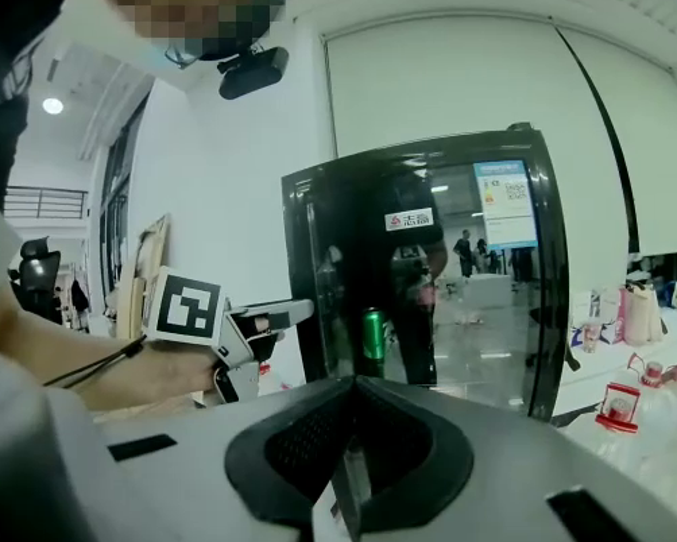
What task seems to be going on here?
Opening a small fridge's door
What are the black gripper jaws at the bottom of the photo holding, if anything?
The black jaws at the bottom don't appear to be holding anything.
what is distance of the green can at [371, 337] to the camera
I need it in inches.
10.8 in
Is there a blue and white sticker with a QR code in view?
Yes, there is a blue and white sticker with a QR code on it.
